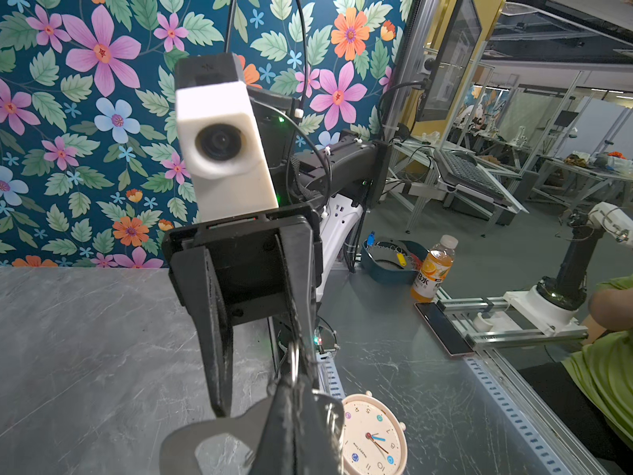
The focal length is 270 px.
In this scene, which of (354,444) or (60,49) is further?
(60,49)

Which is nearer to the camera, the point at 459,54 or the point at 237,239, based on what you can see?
the point at 237,239

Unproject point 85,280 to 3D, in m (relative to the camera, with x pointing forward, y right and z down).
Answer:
(0.596, -0.560, 0.097)

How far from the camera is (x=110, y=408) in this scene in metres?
0.406

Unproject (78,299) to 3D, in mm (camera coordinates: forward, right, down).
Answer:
(550, -534, 131)

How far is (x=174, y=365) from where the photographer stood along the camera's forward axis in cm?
49.0

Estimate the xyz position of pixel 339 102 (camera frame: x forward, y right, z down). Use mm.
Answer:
(669, 53, -314)

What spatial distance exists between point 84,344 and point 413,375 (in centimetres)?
68.3

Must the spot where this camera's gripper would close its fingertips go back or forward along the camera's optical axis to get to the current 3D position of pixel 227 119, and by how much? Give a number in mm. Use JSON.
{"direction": "forward", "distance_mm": 23}

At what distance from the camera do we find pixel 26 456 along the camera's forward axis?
0.333 meters

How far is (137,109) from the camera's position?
1.825 feet

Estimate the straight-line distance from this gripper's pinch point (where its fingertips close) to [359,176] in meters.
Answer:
0.386

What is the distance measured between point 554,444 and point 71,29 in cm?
119.2

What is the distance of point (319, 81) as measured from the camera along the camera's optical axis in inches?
24.88

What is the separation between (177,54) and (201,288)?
23.26 inches

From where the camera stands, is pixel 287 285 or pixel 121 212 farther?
pixel 121 212

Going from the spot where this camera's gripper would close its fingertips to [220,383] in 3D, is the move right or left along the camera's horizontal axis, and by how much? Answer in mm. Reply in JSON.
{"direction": "left", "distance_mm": 34}

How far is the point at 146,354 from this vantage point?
0.493 meters

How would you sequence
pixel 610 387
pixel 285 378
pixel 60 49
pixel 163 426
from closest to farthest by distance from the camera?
1. pixel 285 378
2. pixel 163 426
3. pixel 60 49
4. pixel 610 387

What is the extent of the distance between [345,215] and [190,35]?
463mm

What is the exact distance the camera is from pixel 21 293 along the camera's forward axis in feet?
1.724

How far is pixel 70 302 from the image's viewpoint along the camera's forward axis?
1.770ft

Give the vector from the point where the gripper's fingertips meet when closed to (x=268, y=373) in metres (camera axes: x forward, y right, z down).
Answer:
(0.431, -0.091, 0.205)

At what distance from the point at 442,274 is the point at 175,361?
69.1 centimetres

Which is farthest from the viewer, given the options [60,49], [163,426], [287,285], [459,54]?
[459,54]

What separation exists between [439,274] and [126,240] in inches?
34.34

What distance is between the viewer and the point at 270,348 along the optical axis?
573mm
